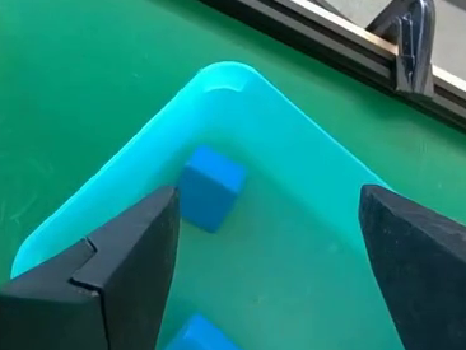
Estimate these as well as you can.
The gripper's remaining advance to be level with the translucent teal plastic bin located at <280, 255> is 9 centimeters.
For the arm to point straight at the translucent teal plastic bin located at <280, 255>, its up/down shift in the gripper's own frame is 8 centimeters down.
